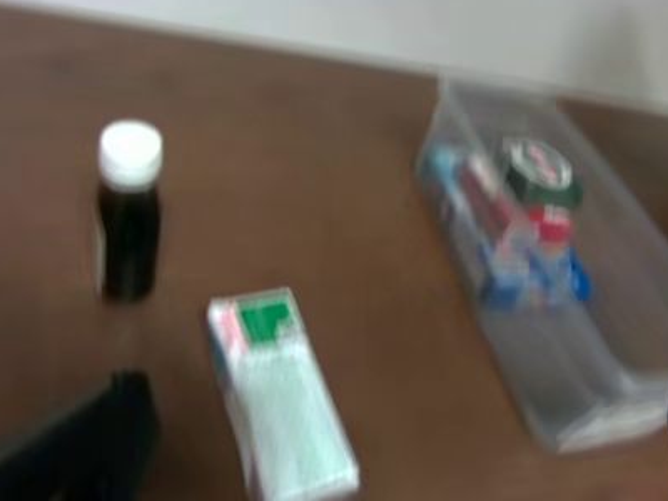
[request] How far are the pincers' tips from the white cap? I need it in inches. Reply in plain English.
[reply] Around 9.3 inches, I'd say.
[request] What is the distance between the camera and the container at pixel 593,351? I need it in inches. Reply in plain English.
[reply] About 11.9 inches from the camera.
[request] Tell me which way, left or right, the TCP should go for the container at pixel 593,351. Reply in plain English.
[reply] Right, no doubt.
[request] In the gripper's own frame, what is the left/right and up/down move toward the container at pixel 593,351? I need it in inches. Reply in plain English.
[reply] Move 4.3 inches right and 5.3 inches down.
